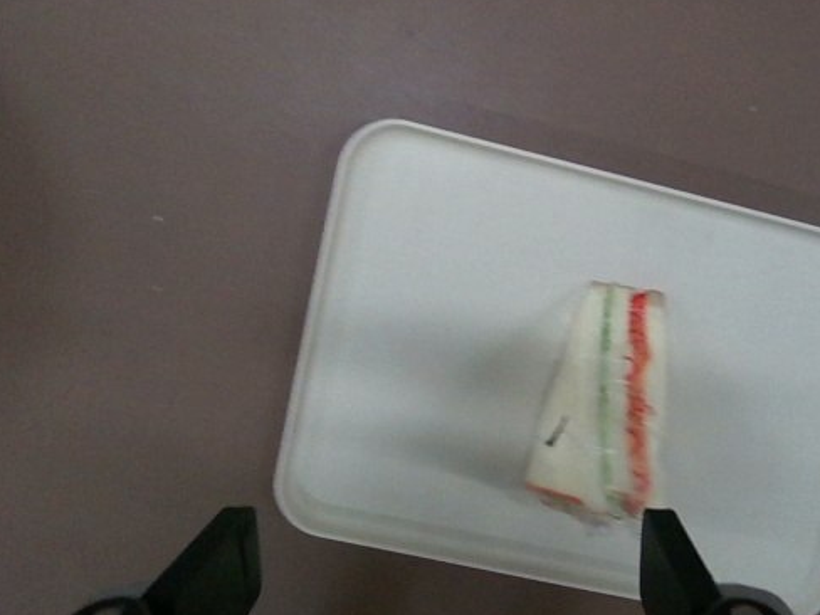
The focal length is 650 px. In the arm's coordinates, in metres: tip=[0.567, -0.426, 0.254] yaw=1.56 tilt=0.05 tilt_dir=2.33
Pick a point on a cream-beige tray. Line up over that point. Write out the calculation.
Cream-beige tray: pixel (434, 318)
Spot straight below the gripper: (466, 341)
Gap right in the picture ≈ -0.019 m
Gap up in the picture ≈ 0.016 m
Picture right, in the arm's axes = (cos(yaw), sin(yaw)) = (cos(1.56), sin(1.56)) = (0.011, 1.000)
Picture up, in the arm's axes = (-sin(yaw), cos(yaw)) = (-1.000, 0.011)
Move = gap right * picture right + gap up * picture up = -0.019 * (0.011, 1.000) + 0.016 * (-1.000, 0.011) = (-0.016, -0.019) m
Target = tip + move = (0.567, -0.426) + (-0.016, -0.019) = (0.551, -0.445) m
Distance to move = sqrt((-0.016)^2 + (-0.019)^2) = 0.025 m
Lined up to begin with (within 0.02 m)? 0.025 >= 0.02, so no
